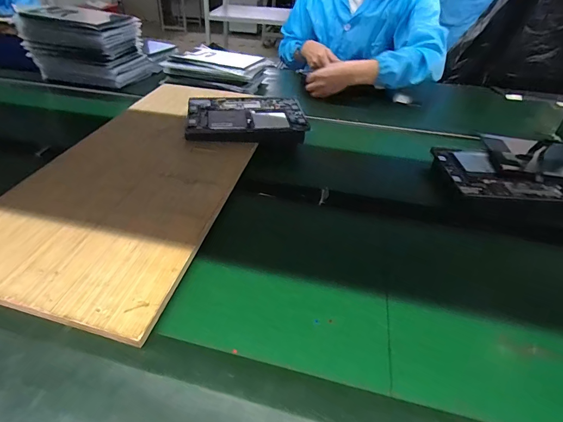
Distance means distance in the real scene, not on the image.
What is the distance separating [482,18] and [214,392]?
1.547 meters

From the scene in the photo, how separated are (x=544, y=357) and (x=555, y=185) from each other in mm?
347

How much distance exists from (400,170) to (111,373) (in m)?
0.644

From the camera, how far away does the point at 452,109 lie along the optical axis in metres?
1.518

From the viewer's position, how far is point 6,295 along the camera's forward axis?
380 mm

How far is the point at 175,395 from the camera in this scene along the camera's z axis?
12.83 inches

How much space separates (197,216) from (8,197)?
0.314 metres

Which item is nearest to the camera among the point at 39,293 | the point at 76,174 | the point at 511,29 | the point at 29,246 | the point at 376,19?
the point at 39,293

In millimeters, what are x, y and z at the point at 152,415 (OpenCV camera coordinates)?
(-123, 193, 312)

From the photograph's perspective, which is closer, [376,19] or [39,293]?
[39,293]

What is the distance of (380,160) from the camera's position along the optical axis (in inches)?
29.53

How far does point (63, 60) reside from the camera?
959mm

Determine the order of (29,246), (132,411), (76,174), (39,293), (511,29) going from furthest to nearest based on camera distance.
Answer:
(511,29) → (76,174) → (29,246) → (39,293) → (132,411)

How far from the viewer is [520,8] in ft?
4.260

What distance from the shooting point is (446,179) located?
2.163ft

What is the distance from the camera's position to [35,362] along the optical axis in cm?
33.8

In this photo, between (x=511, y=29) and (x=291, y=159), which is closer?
(x=291, y=159)

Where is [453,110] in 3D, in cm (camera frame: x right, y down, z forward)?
(72.0, -42.6, 152.1)

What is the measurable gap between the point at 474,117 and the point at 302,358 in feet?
4.813

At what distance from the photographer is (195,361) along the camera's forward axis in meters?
0.357

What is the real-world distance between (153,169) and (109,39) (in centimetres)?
45.2

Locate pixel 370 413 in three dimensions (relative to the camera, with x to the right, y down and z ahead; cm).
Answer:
(8.3, 19.3, 33.5)
